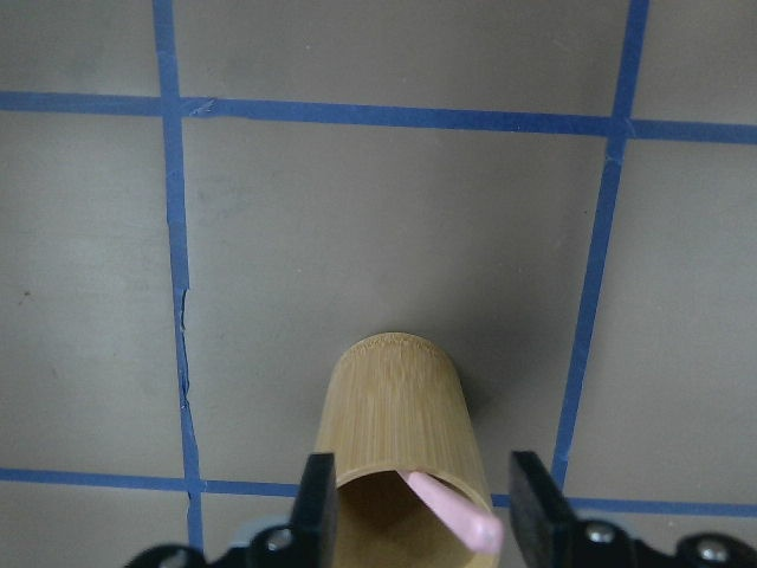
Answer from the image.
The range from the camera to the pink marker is 12 cm.
